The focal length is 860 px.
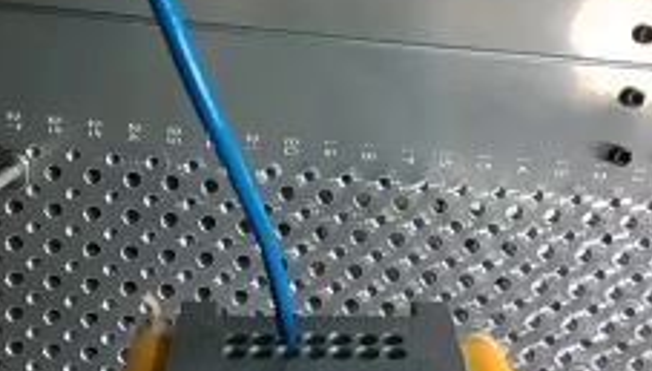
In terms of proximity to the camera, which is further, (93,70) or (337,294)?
(337,294)

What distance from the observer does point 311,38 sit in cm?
42.9

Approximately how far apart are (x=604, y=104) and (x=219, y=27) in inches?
7.73

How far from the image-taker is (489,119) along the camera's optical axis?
0.443 metres

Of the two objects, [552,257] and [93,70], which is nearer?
[93,70]

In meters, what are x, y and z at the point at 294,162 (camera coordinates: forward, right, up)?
(0.445, -0.016, 0.012)

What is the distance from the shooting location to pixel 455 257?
18.15 inches

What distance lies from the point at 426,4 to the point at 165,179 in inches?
6.21

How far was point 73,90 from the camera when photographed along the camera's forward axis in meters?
0.432

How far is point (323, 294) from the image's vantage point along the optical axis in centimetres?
46.4

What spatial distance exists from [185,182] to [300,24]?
0.326 feet

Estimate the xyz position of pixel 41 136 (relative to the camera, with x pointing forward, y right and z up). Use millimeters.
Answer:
(437, -144, 25)

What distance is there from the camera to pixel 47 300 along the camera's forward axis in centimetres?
45.9

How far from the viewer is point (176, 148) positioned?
44.1 centimetres

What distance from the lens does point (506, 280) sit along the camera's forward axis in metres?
0.468

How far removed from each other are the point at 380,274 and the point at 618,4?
179mm
